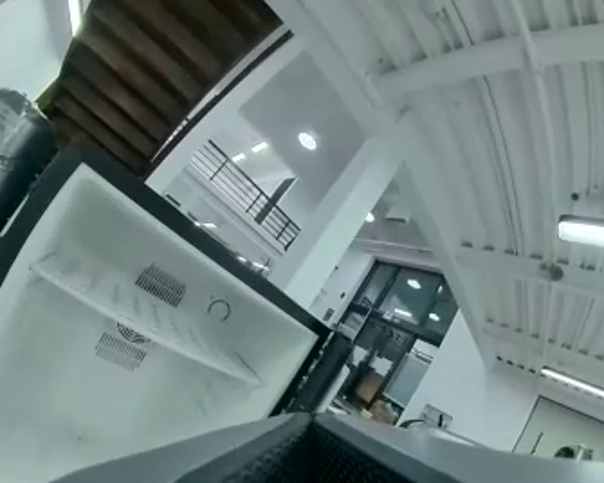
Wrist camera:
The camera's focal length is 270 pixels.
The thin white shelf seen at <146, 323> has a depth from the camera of 309 mm.
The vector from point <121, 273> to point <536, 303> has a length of 3512 mm.
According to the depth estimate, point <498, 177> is 1738 mm from the camera.
